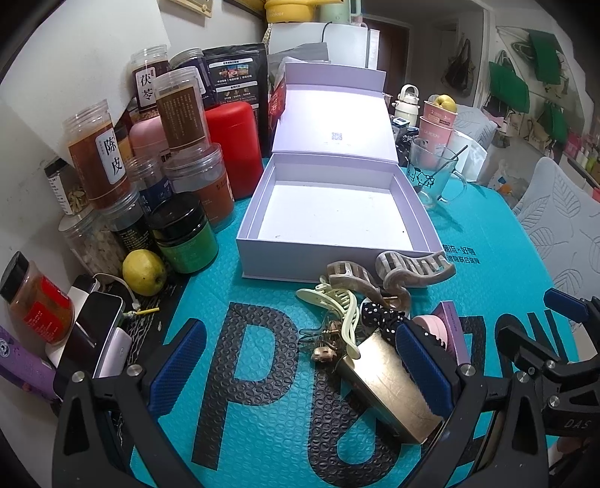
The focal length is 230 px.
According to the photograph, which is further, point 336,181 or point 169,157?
point 336,181

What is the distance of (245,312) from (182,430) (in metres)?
0.139

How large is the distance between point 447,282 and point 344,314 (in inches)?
6.73

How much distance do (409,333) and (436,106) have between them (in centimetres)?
51.0

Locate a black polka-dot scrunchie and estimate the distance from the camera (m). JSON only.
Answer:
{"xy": [379, 317], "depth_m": 0.183}

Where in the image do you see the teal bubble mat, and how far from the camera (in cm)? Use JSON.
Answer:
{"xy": [487, 240], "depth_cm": 31.0}

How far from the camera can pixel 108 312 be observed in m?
0.180

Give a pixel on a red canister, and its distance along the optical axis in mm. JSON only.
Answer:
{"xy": [233, 146], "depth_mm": 304}

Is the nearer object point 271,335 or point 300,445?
point 300,445

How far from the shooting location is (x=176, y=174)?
9.60 inches

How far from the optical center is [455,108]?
34.6cm

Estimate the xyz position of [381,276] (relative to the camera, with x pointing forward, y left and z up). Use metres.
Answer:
(0.203, -0.077, -0.020)

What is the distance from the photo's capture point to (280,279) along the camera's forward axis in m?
0.255

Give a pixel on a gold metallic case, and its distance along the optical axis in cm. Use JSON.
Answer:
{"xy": [390, 390], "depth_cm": 14.0}

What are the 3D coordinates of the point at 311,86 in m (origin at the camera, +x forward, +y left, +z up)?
(0.415, -0.028, 0.374)

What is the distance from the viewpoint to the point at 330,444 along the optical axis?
0.455 feet

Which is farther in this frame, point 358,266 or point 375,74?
point 375,74

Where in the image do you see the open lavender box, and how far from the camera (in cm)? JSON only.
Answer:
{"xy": [333, 210], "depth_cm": 34.5}

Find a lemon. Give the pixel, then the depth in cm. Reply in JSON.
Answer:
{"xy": [144, 271], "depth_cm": 21.3}

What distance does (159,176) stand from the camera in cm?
25.2

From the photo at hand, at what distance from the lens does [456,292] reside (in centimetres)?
24.2

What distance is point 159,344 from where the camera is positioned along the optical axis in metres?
0.199

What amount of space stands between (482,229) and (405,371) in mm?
346
